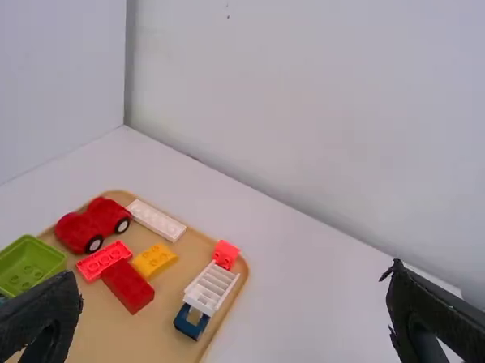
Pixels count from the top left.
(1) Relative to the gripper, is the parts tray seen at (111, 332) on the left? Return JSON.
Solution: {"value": true}
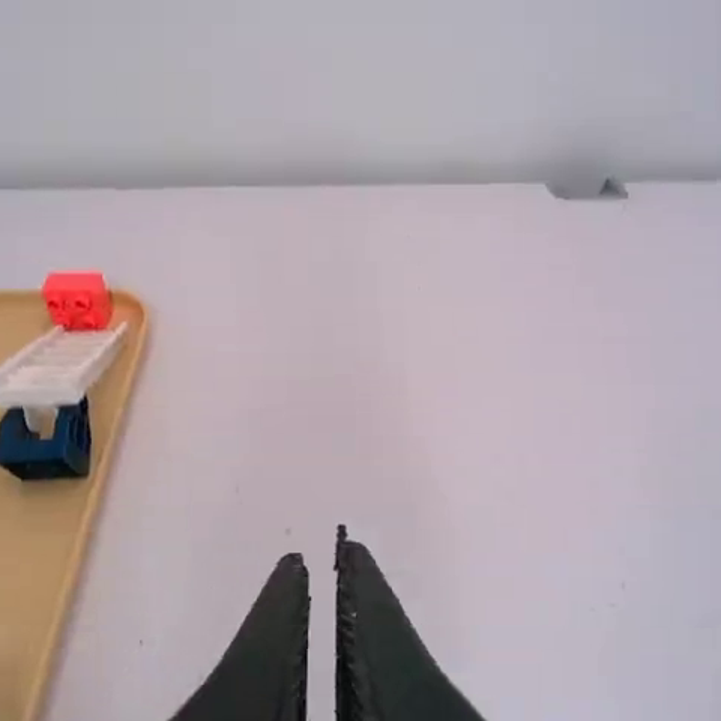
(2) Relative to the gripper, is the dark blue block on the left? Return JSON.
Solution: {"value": true}
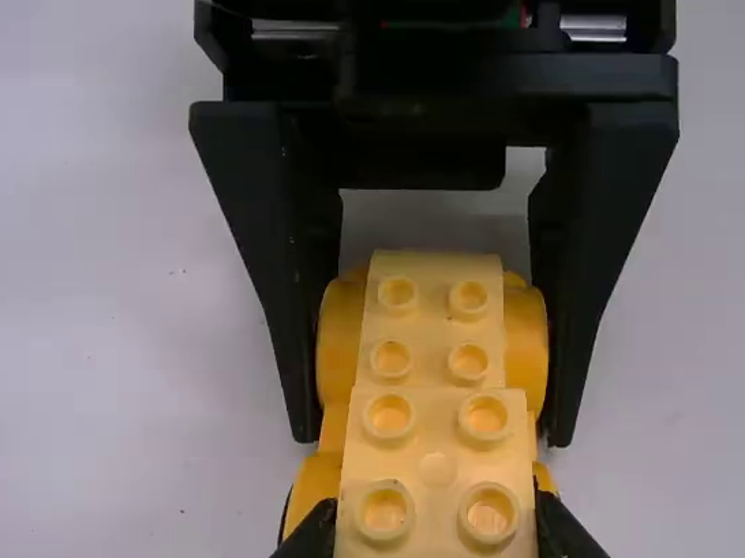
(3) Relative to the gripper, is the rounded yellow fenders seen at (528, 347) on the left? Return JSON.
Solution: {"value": false}
